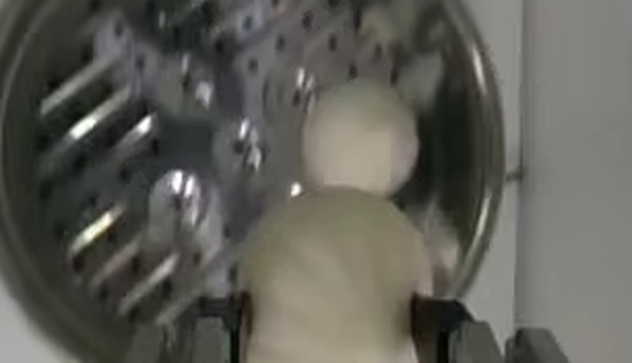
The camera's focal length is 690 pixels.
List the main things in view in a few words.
Perforated metal pan, two pale rounded items, gripper fingers
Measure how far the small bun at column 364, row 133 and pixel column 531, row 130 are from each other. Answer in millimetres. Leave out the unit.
318
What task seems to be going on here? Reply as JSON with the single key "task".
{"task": "handling pale, bun-like items over a perforated metal pan"}
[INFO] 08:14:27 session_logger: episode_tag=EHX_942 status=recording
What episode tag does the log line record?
The episode tag is EHX_942.
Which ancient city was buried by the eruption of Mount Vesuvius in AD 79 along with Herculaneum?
Pompeii
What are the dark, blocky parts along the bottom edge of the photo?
They appear to be the fingers of the gripper.
